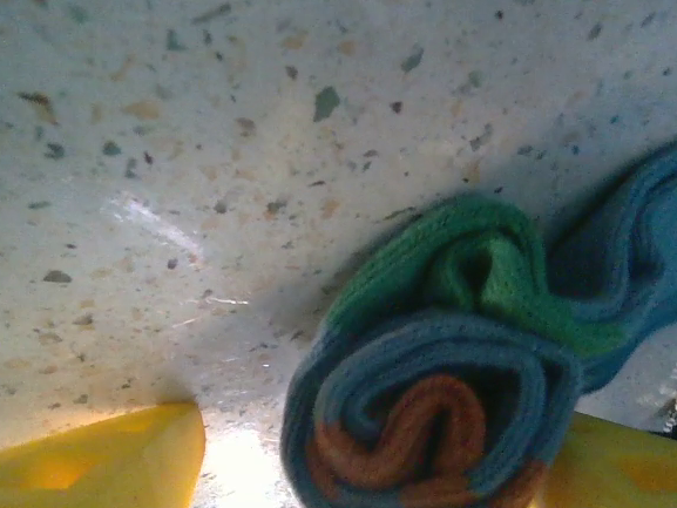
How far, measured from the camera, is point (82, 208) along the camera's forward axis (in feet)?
0.174

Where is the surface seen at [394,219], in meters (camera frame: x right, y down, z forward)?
(0.009, -0.006, 0.075)

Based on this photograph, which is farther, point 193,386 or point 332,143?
point 193,386

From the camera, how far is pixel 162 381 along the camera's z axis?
0.081 metres

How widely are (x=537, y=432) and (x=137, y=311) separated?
67 millimetres

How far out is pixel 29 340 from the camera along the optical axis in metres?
0.063

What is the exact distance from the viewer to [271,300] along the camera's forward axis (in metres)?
0.077

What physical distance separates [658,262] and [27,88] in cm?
10.7

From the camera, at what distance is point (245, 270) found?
70mm

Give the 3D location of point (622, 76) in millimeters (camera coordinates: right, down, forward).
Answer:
(46, -28, 72)

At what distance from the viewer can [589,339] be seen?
0.079 meters

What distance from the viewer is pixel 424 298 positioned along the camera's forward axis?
80mm

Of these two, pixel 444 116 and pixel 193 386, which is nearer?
pixel 444 116

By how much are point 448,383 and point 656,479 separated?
3.4 centimetres

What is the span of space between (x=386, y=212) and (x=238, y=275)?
2.5 centimetres

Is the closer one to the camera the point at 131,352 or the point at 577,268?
the point at 131,352

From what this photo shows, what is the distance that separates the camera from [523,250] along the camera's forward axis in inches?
3.03

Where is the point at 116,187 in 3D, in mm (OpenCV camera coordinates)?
(-25, -8, 53)

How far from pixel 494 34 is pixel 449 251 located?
33mm

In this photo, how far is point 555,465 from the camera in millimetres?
72
